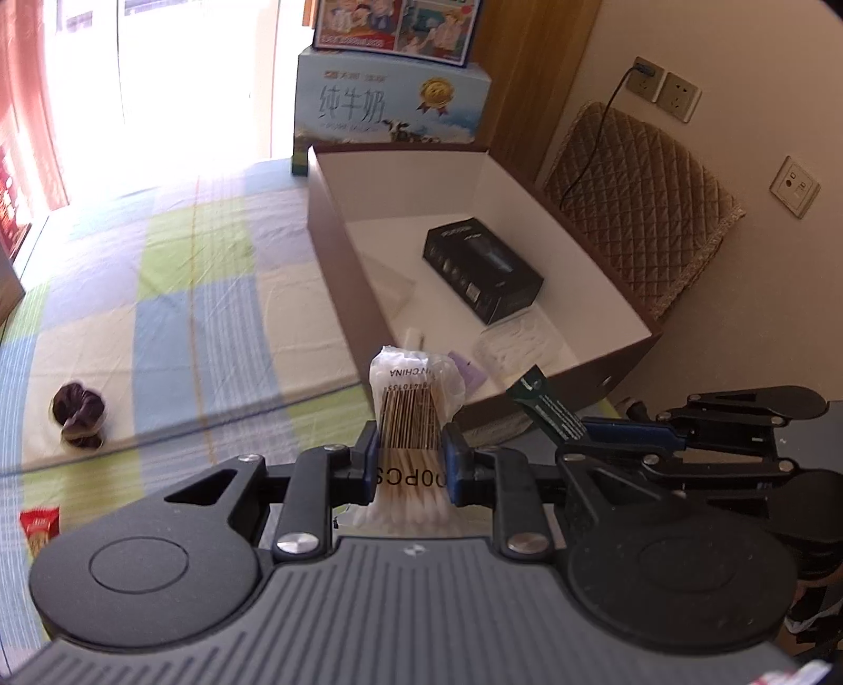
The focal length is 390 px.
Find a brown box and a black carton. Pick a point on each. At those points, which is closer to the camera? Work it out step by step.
Brown box: pixel (375, 198), depth: about 48.1 cm
Black carton: pixel (475, 262), depth: about 42.2 cm
Depths: 42.2 < 48.1
Closer to the camera: black carton
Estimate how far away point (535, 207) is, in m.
0.430
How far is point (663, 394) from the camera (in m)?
0.774
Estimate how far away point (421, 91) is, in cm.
46.5
